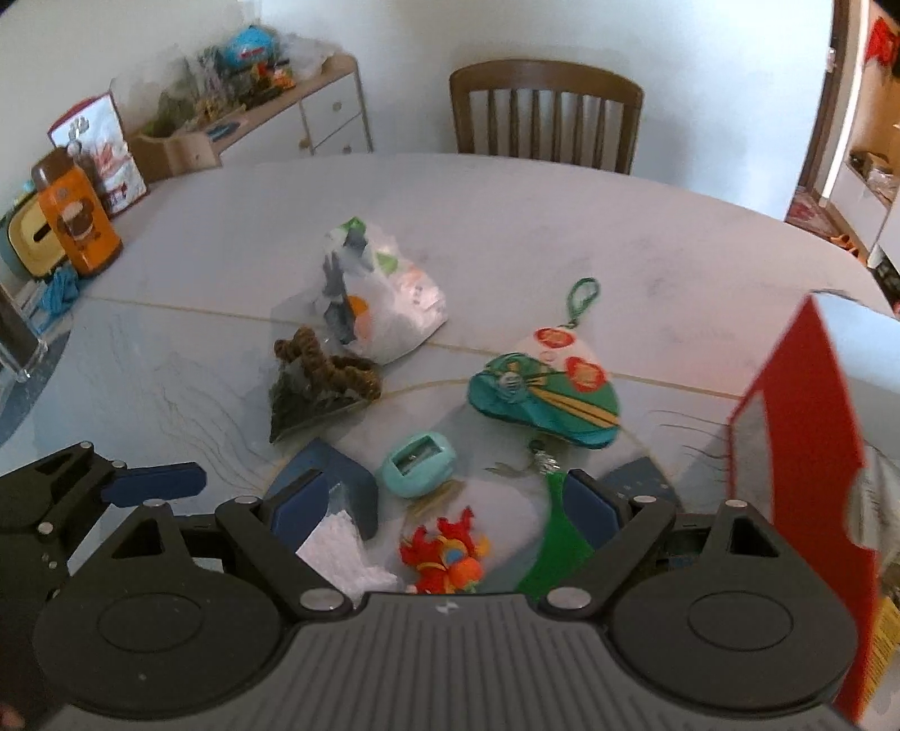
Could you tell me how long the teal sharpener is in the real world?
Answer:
~4.0cm.
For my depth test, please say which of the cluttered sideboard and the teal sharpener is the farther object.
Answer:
The cluttered sideboard.
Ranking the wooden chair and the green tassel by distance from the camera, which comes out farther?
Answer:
The wooden chair.
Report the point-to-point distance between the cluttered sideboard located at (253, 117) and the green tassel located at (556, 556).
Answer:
~91.3cm.
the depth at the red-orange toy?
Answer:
~18.1cm.
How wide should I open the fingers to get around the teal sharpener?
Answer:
~2.8cm.
